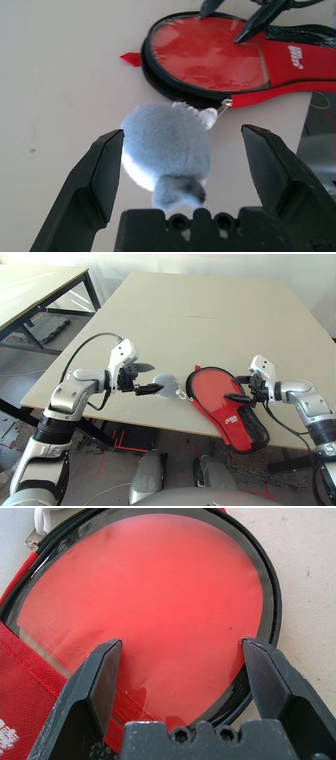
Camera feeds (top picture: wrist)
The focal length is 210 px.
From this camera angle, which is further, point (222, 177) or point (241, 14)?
point (241, 14)

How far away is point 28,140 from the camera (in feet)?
0.755

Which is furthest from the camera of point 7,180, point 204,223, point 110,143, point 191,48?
point 191,48

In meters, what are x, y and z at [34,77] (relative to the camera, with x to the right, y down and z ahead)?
(-0.182, -0.067, 0.279)

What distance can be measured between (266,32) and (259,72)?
80 mm

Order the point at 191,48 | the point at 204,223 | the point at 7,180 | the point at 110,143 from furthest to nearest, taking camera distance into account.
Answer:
the point at 191,48
the point at 7,180
the point at 110,143
the point at 204,223

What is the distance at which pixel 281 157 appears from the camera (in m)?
0.084

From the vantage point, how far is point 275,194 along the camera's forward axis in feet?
0.271

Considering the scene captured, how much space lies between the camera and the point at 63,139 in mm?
234

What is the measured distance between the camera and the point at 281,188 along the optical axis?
7.9cm

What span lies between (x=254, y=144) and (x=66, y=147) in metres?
0.200

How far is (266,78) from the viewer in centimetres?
26.9

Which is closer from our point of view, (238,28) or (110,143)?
(110,143)

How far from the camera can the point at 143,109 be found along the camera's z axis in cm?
18.6

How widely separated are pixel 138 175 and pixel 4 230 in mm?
134

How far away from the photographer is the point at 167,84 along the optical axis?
262mm

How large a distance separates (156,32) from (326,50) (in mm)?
243

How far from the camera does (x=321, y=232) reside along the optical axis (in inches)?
2.52

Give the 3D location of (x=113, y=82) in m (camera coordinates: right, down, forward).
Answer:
(-0.075, -0.061, 0.284)

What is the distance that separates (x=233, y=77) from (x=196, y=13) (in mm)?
135

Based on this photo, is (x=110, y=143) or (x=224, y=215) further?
(x=110, y=143)

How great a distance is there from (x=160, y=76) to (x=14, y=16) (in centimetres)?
28.8

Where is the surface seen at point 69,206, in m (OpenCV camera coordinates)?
(-0.034, 0.027, 0.069)
